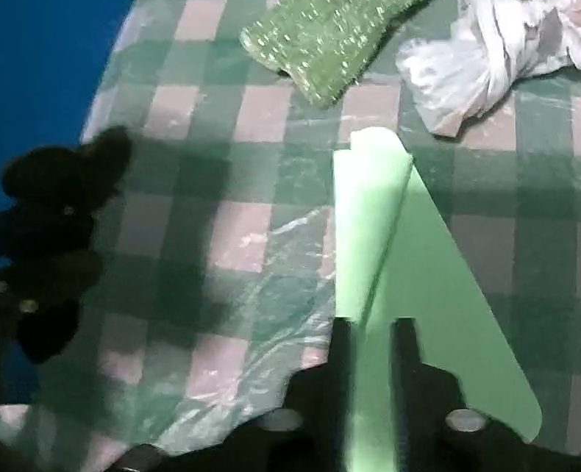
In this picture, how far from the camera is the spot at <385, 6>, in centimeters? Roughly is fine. 22 centimeters
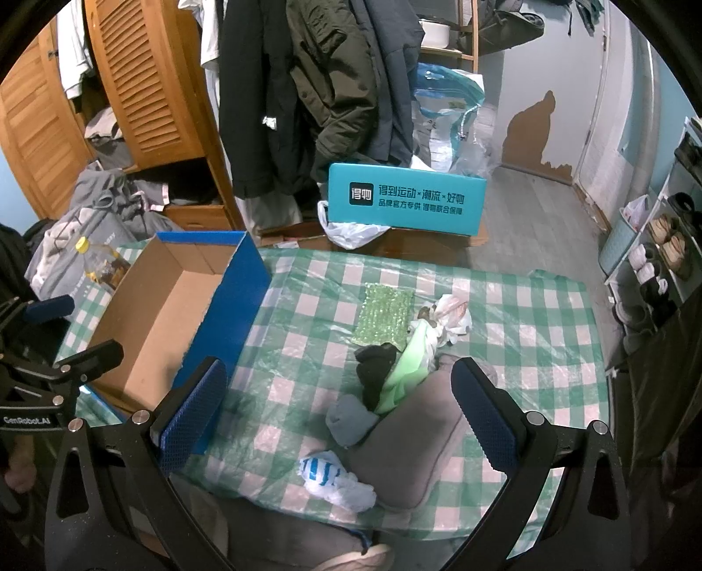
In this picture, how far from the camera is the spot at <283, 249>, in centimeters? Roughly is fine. 48 centimeters
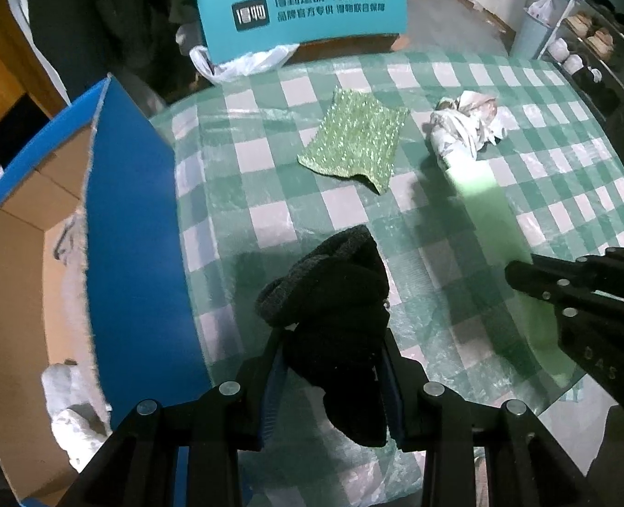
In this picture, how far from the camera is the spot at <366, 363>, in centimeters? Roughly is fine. 10 centimeters
